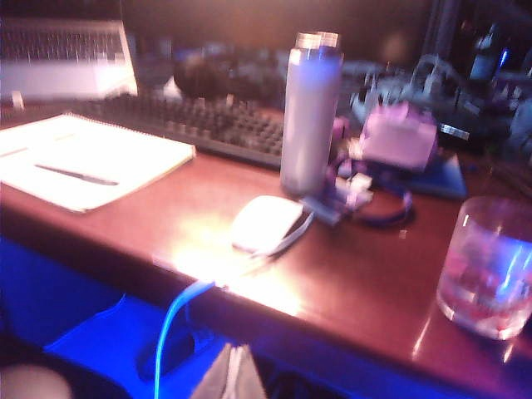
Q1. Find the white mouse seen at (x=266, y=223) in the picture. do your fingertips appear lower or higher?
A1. lower

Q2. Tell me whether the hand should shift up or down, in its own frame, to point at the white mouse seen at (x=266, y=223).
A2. down

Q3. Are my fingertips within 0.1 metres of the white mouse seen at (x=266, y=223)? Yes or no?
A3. no

